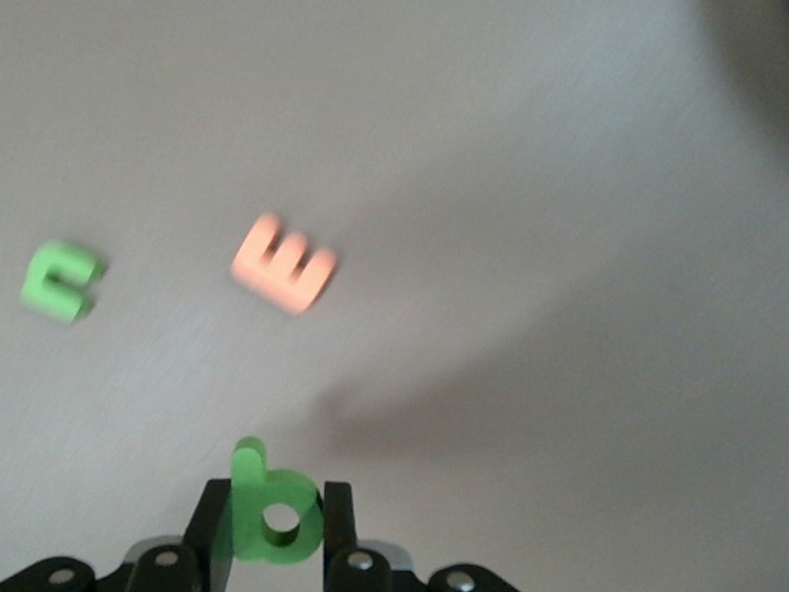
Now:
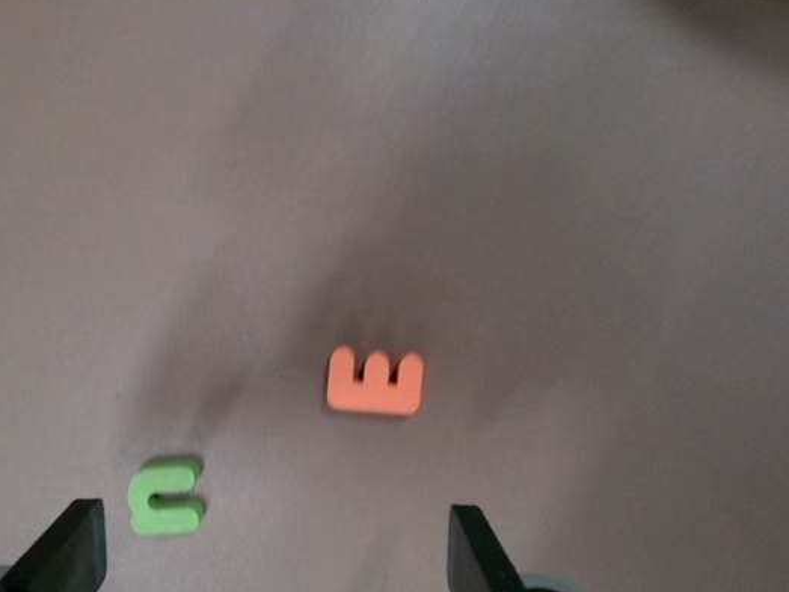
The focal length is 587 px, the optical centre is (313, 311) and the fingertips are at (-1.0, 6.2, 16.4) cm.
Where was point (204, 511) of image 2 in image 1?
[89, 309]
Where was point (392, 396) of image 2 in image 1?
[288, 291]
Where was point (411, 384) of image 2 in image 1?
[310, 285]
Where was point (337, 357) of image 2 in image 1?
[261, 223]
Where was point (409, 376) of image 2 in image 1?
[313, 276]
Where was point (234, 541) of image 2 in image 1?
[101, 347]
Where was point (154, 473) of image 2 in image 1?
[61, 252]
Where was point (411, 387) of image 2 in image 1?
[308, 289]
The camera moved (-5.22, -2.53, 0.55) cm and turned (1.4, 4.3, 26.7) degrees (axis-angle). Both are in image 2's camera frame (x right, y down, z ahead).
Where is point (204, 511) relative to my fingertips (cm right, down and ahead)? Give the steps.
Same point in image 1: (89, 309)
Lens distortion: small
With the camera's turn undone = (89, 309) rotated by (-1.4, -4.3, -26.7) degrees = (65, 438)
Parallax in x = 65 - 204 = -139 px
Pixels from centre = 65 - 313 = -248 px
Depth = (focal length * move right - pixels from centre * move ahead) / parallax = (587 * (-5.22) - (-248) * 0.55) / (-139) = (-3064.14 - (-136.4)) / (-139) = -2927.74 / (-139) = 21.1 cm
Right of the camera = (x - centre x) * depth / focal length = (204 - 313) * 21.1 / 587 = -3.9 cm
Down from the camera = (y - centre y) * depth / focal length = (511 - 311) * 21.1 / 587 = 7.2 cm
From the fingertips = (right, down, depth) - fingertips = (-3.9, 7.2, 21.1) - (-1.0, 6.2, 16.4) = (-2.9, 1.0, 4.7) cm
Between the fingers? no
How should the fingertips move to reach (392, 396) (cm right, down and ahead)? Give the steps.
Same point in image 1: (288, 291)
Lens distortion: small
With the camera's turn undone = (288, 291) rotated by (-1.4, -4.3, -26.7) degrees = (242, 328)
Parallax in x = 242 - 392 = -150 px
Pixels from centre = 242 - 313 = -71 px
Depth = (focal length * move right - pixels from centre * move ahead) / parallax = (587 * (-5.22) - (-71) * 0.55) / (-150) = (-3064.14 - (-39.05)) / (-150) = -3025.09 / (-150) = 20.2 cm
Right of the camera = (x - centre x) * depth / focal length = (392 - 313) * 20.2 / 587 = 2.7 cm
Down from the camera = (y - centre y) * depth / focal length = (396 - 311) * 20.2 / 587 = 2.9 cm
From the fingertips = (right, down, depth) - fingertips = (2.7, 2.9, 20.2) - (-1.0, 6.2, 16.4) = (3.7, -3.3, 3.8) cm
Between the fingers? no
